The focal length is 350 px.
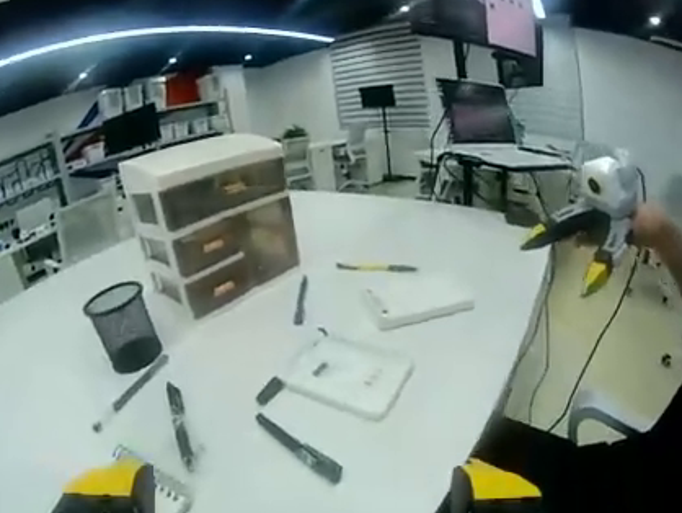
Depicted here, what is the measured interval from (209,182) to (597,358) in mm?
1802

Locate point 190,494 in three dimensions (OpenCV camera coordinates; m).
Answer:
(-0.122, 0.194, 0.215)

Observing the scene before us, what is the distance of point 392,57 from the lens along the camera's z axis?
464.0 centimetres

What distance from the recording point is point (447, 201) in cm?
267.5

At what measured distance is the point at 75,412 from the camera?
295 mm

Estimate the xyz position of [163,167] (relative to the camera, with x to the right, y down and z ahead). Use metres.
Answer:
(-0.230, -0.126, 0.405)

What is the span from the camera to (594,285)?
0.288 metres

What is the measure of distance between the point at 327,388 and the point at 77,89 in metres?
5.747

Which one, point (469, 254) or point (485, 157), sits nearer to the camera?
point (469, 254)

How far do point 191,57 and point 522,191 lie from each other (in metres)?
5.026

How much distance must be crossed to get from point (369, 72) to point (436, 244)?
16.844ft

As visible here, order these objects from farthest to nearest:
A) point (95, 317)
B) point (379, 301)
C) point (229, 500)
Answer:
point (379, 301) → point (95, 317) → point (229, 500)

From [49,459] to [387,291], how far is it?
486 millimetres

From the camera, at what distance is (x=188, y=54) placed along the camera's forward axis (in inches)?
169.97

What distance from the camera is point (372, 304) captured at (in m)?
0.451

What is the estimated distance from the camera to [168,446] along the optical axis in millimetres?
262

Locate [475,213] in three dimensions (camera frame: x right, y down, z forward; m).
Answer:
(0.365, -0.125, 0.884)

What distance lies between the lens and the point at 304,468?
243 millimetres

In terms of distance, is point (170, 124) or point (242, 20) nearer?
point (242, 20)

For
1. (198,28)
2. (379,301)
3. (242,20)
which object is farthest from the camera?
(242,20)

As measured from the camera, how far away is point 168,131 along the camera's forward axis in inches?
185.45

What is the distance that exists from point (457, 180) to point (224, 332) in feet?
7.976

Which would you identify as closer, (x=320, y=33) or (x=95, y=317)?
(x=95, y=317)
